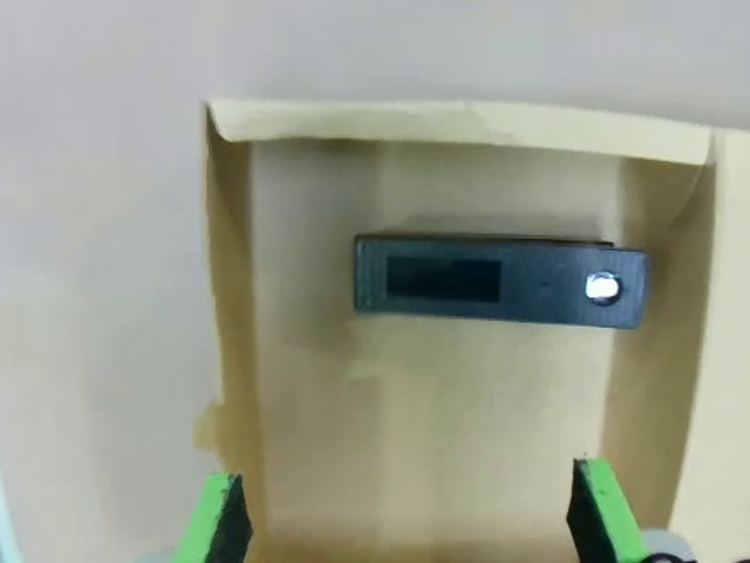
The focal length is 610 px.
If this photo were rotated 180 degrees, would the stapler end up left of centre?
yes
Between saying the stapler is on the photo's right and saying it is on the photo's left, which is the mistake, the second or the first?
the second
